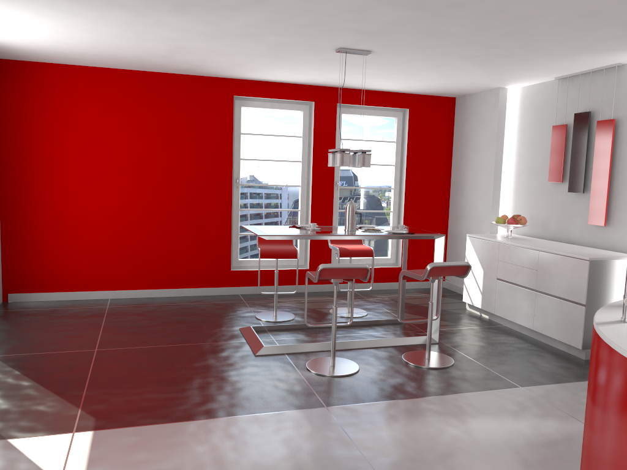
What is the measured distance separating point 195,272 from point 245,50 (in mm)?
2778

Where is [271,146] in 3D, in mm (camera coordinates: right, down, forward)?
(-523, -1102, 6766)

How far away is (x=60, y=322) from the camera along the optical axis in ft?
17.1

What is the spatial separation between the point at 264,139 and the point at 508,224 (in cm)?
304

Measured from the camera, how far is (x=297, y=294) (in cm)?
681

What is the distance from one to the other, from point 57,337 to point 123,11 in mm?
2800

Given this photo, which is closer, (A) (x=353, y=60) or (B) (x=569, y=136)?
(A) (x=353, y=60)

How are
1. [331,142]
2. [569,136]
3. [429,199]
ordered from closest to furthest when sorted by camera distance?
[569,136]
[331,142]
[429,199]

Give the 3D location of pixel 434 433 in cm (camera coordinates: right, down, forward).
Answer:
(71, 117, 319)

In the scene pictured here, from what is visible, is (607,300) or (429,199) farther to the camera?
(429,199)

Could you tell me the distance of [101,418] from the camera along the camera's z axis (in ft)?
10.6

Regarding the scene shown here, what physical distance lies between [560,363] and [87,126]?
17.4ft

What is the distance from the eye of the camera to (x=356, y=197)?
7.18 metres

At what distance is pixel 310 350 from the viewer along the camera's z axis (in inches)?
181

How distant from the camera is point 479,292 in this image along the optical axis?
19.7 feet

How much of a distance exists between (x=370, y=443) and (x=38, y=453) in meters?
1.76

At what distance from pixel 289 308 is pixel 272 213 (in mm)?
1359

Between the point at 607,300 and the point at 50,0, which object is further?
the point at 607,300

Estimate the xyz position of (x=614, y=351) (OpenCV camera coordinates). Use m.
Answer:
(1.15, 0.45, 2.07)

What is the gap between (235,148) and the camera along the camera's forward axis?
261 inches

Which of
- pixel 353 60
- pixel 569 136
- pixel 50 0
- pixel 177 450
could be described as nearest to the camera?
pixel 177 450

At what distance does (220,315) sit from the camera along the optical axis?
5687 millimetres

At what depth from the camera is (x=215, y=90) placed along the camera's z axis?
20.9 ft
